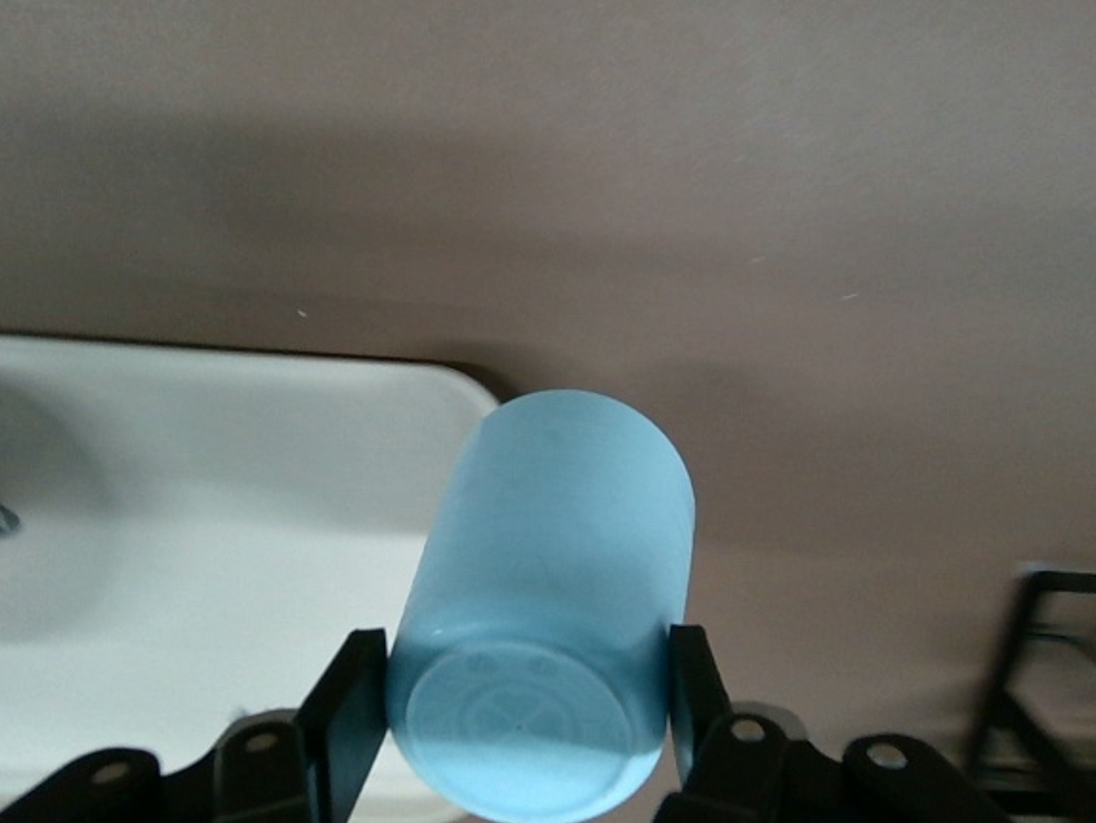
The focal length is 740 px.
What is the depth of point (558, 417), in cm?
18.5
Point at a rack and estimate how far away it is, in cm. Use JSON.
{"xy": [1085, 678], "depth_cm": 34.2}
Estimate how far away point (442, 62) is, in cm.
23.9
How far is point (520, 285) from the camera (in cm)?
26.5
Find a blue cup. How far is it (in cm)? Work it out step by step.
Position in the image: (550, 564)
Opposite edges: (412, 586), (668, 627)
Apparent size = √((668 − 412)² + (627 − 586)²) = 259 px
Actual size ≈ 5.1 cm
Distance from the camera = focal length × actual size ÷ apparent size = 740 × 5.1 ÷ 259 = 14.6 cm
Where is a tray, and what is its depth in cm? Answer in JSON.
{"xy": [188, 487], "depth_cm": 28.1}
